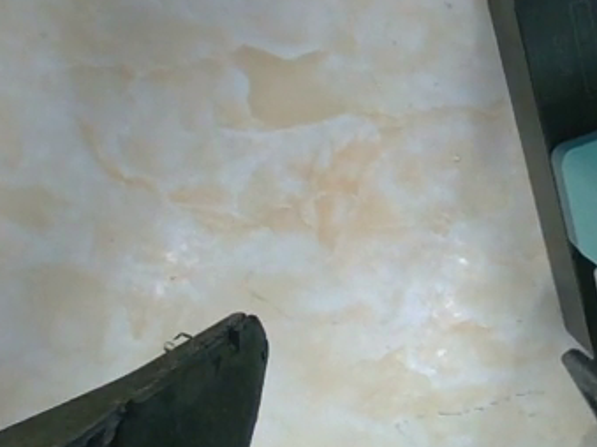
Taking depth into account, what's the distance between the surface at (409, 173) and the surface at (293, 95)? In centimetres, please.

5.2

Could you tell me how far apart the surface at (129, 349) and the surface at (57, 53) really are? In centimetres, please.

10.9

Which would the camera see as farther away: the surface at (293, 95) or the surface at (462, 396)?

surface at (462, 396)

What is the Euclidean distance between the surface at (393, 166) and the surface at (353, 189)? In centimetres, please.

1.8

